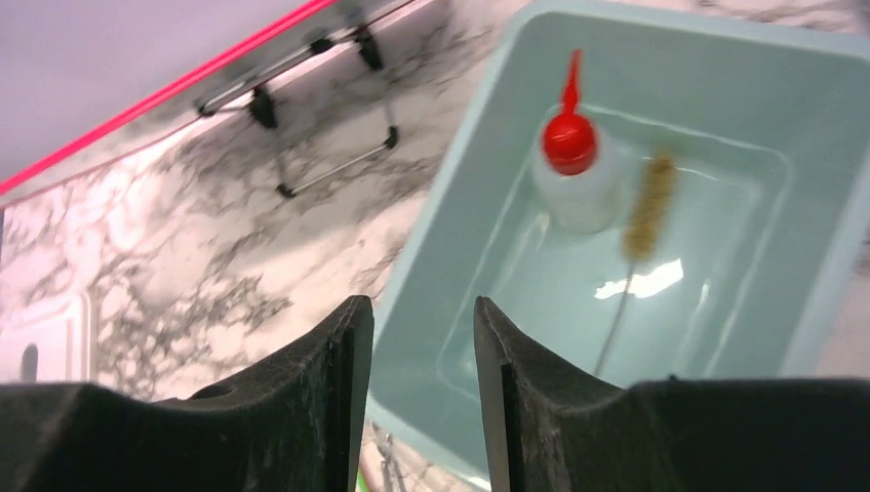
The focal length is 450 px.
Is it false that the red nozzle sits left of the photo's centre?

yes

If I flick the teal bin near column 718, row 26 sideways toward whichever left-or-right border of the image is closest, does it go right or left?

right

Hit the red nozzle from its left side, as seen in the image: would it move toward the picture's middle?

no

